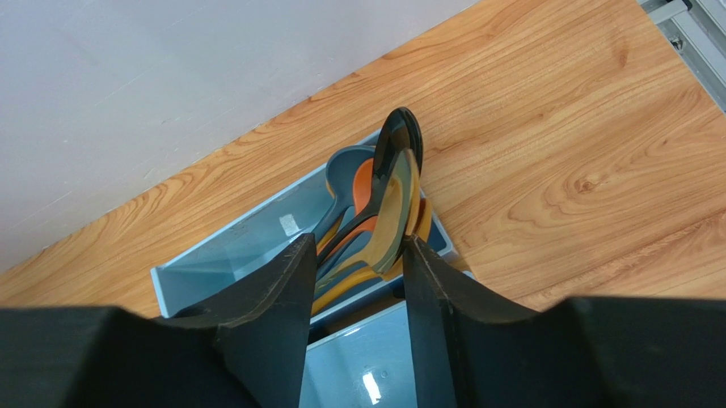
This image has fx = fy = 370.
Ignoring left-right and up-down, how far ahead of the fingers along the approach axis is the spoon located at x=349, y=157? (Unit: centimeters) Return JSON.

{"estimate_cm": 5.1}

